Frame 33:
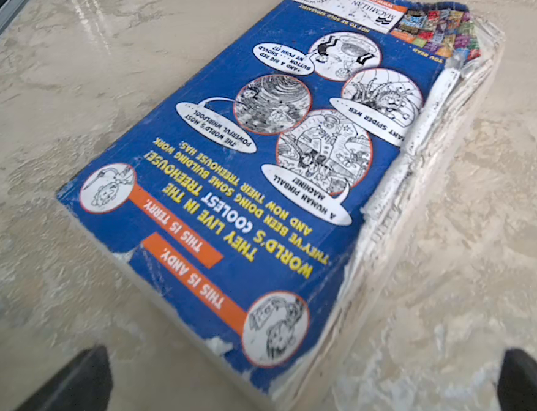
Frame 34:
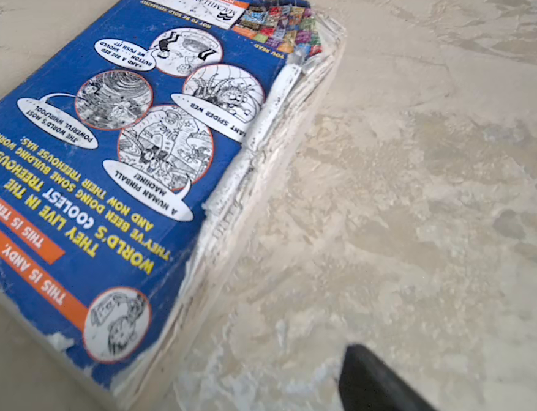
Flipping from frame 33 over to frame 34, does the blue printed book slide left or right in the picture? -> left
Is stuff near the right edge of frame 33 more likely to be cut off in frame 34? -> no
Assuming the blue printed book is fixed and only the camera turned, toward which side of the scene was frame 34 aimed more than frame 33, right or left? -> right
